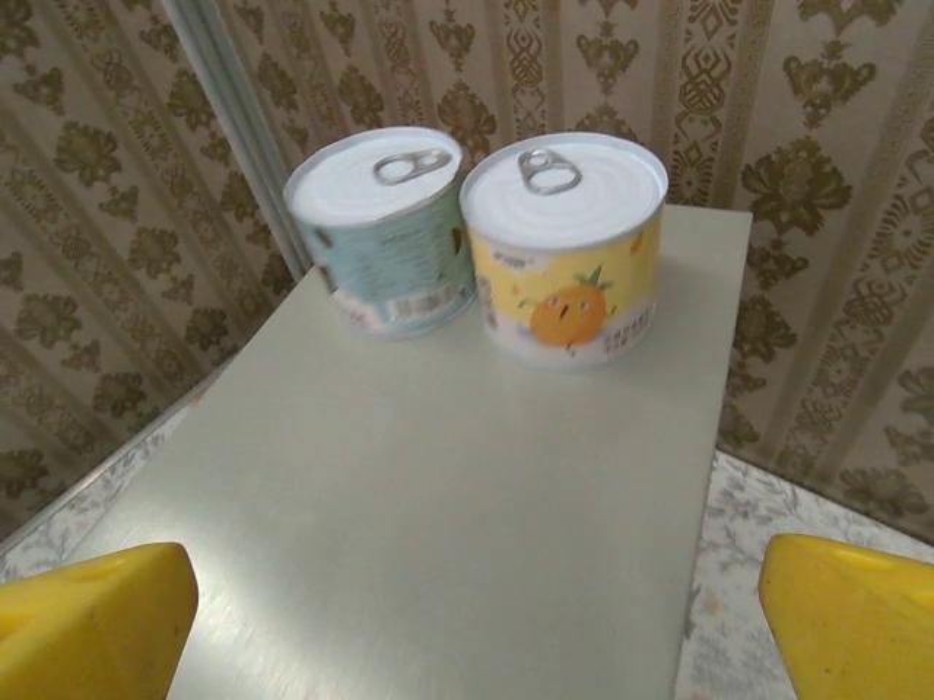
Give me the range from the camera to the yellow can at <562, 207>. -> 20.2 centimeters
Could you tell me how far apart the yellow can at <562, 207> and the pale blue-labelled can at <371, 200> really are? -> 7.7 centimeters
How wide should I open the fingers to get around the yellow can at <562, 207>? -> 6.8 centimeters
